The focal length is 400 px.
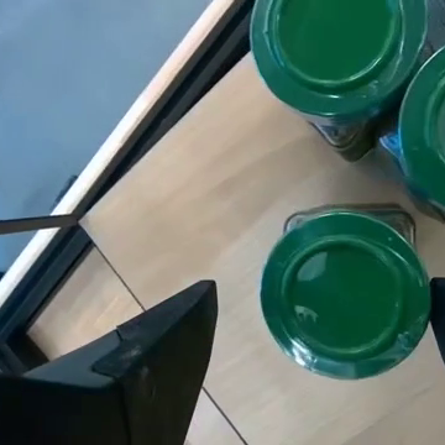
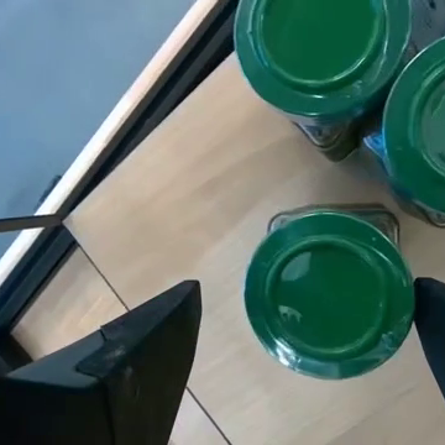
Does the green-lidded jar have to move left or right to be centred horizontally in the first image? left
